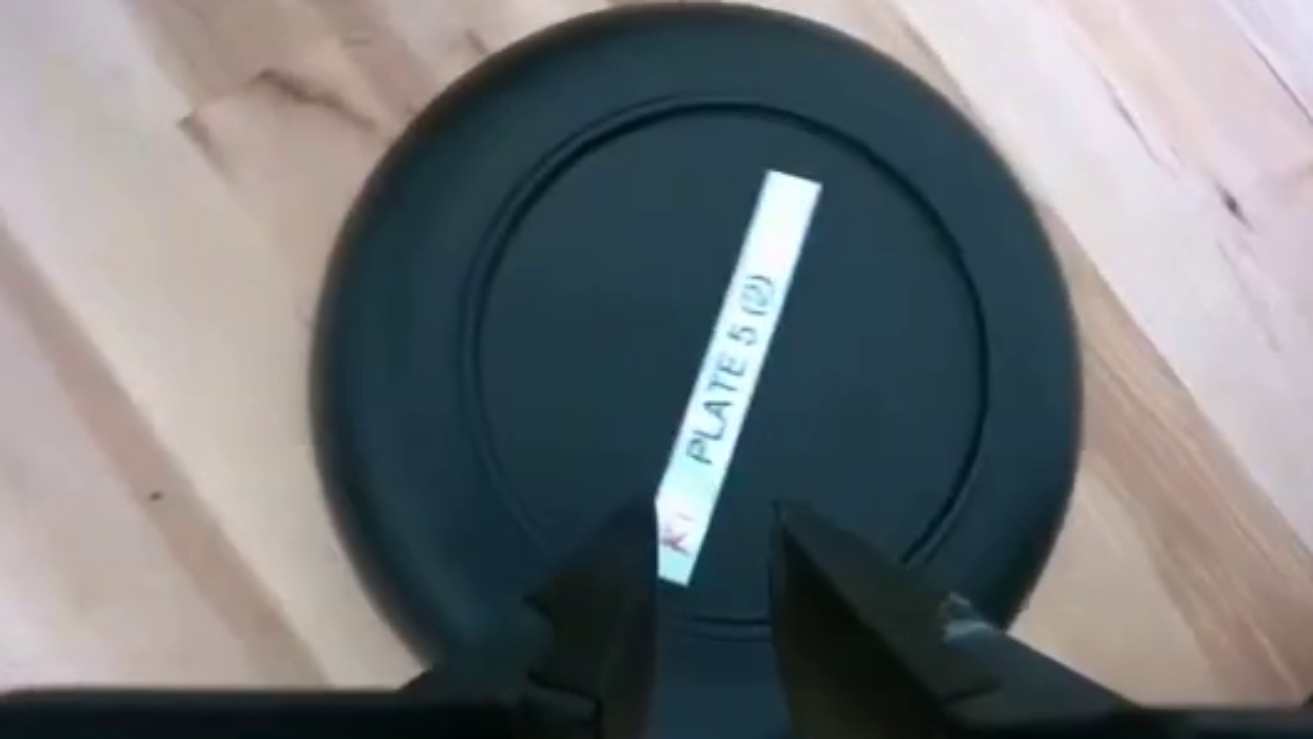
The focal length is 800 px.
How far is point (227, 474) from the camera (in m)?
0.19
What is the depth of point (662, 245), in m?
0.18
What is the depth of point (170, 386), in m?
0.19
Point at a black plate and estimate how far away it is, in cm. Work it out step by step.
Position in the image: (695, 381)
Opposite edges: (366, 192), (1040, 561)
Apparent size = √((1040 - 366)² + (561 - 192)²) = 768 px
True size ≈ 17.3 cm
Distance = focal length × true size / apparent size = 800 × 17.3 / 768 = 18.0 cm
